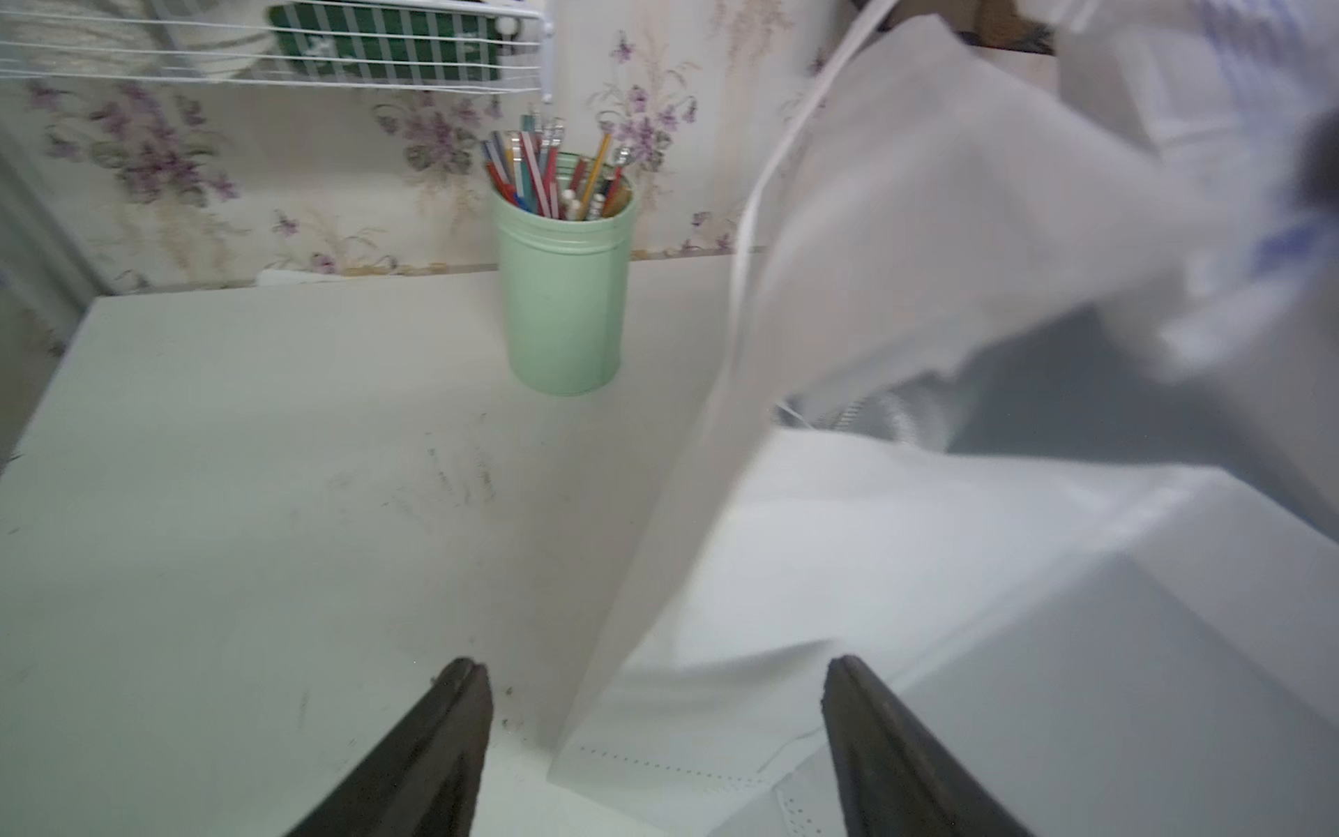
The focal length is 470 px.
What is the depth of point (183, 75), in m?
0.239
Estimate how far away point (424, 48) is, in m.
0.259
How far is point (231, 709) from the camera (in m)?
0.251
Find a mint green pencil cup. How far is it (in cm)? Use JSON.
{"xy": [560, 259], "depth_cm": 32.0}
